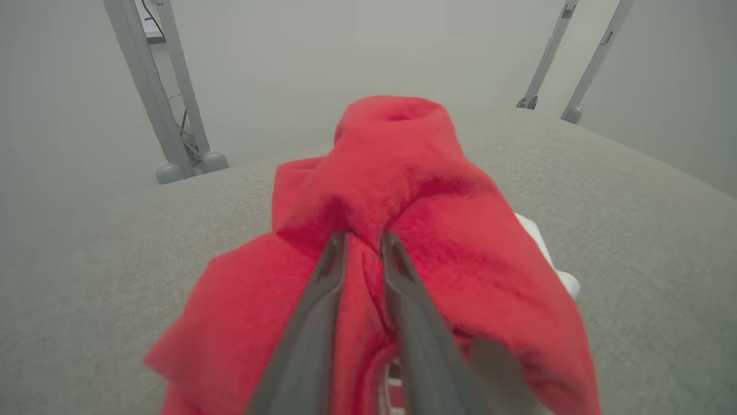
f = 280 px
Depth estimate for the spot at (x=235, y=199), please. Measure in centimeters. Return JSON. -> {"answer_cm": 24.6}
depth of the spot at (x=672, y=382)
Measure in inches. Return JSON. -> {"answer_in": 5.9}
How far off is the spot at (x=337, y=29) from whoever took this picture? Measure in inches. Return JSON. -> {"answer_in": 19.7}
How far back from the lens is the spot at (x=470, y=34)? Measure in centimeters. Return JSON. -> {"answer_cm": 66.7}
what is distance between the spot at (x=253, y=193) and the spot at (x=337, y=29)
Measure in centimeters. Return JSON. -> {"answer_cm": 39.1}
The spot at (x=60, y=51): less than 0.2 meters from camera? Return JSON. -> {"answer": false}
